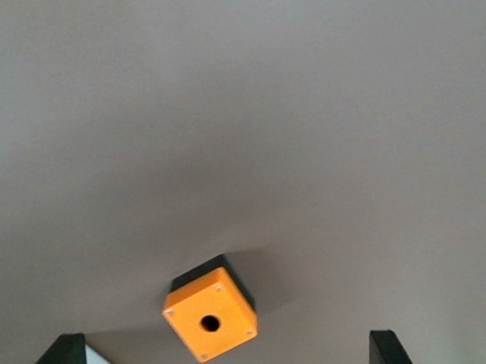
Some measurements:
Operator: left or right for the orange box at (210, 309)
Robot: Left.
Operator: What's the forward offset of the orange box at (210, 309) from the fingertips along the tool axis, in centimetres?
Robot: Roughly 32.9 cm.
